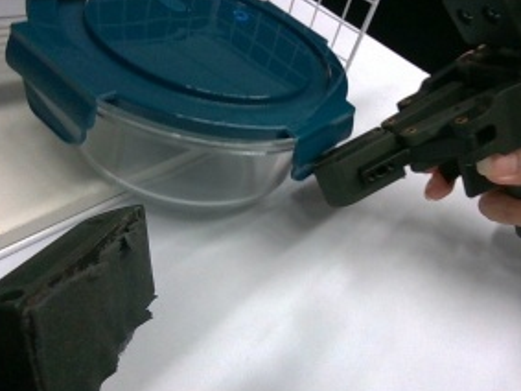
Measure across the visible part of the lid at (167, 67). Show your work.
Physical span ≈ 14.9 cm
Edges: (8, 43), (344, 95)
Apparent span = √((344 - 8)² + (95 - 43)²) = 340 px
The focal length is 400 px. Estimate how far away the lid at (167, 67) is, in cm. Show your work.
Depth = focal length · physical span / apparent span = 400 · 14.9 / 340 = 17.5 cm
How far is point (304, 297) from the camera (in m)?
0.211
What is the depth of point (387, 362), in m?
0.201
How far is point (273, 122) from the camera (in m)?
0.174
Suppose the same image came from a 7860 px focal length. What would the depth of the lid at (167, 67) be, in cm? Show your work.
Depth = focal length · physical span / apparent span = 7860 · 14.9 / 340 = 344.5 cm
